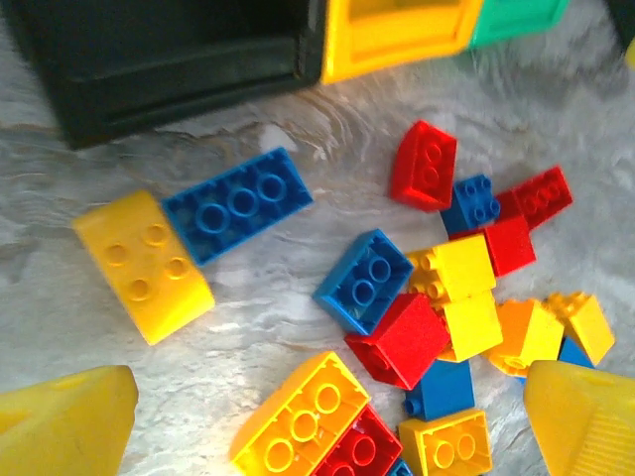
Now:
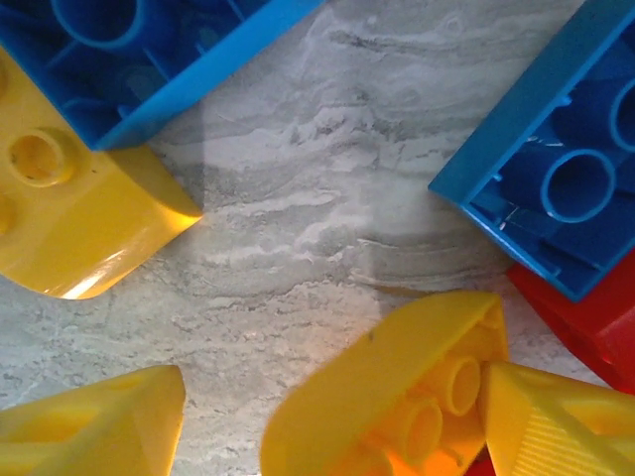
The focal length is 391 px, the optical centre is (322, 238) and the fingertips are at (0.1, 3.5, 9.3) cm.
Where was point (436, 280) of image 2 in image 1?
[314, 342]
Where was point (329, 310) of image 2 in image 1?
[267, 358]
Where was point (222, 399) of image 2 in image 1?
[204, 417]
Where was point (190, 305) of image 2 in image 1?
[196, 355]
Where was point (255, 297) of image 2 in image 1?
[231, 351]
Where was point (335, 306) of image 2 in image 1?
[269, 356]
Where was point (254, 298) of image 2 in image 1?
[230, 351]
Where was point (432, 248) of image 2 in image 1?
[312, 327]
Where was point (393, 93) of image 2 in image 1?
[296, 259]
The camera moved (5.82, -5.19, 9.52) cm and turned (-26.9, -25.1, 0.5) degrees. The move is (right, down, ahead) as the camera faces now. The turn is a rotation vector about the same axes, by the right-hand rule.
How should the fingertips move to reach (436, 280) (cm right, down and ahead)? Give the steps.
Match in image 1: (314, 342)
Lens distortion: small
Without the rotation = (314, 342) rotated by (26.9, 25.1, -0.5) degrees = (498, 152)
Parallax in y = 152 - 280 = -128 px
Pixels from centre = 152 - 238 = -86 px
Depth = (focal length * move down - pixels from centre * move ahead) / parallax = (391 * (-5.19) - (-86) * 9.52) / (-128) = (-2029.29 - (-818.72)) / (-128) = -1210.57 / (-128) = 9.5 cm
Right of the camera = (x - centre x) * depth / focal length = (436 - 322) * 9.5 / 391 = 2.8 cm
Down from the camera = (y - centre y) * depth / focal length = (280 - 238) * 9.5 / 391 = 1.0 cm
From the fingertips = (right, down, depth) - fingertips = (2.8, 1.0, 9.5) - (0.1, 3.5, 9.3) = (2.7, -2.5, 0.2) cm
If I closed now, would that point be between the fingertips? no
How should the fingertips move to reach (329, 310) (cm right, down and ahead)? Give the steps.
Match in image 1: (267, 358)
Lens distortion: small
Without the rotation = (267, 358) rotated by (26.9, 25.1, -0.5) degrees = (445, 168)
Parallax in y = 168 - 310 = -142 px
Pixels from centre = 168 - 238 = -70 px
Depth = (focal length * move down - pixels from centre * move ahead) / parallax = (391 * (-5.19) - (-70) * 9.52) / (-142) = (-2029.29 - (-666.4)) / (-142) = -1362.89 / (-142) = 9.6 cm
Right of the camera = (x - centre x) * depth / focal length = (329 - 322) * 9.6 / 391 = 0.2 cm
Down from the camera = (y - centre y) * depth / focal length = (310 - 238) * 9.6 / 391 = 1.8 cm
From the fingertips = (right, down, depth) - fingertips = (0.2, 1.8, 9.6) - (0.1, 3.5, 9.3) = (0.1, -1.7, 0.3) cm
If I closed now, would that point be between the fingertips? maybe
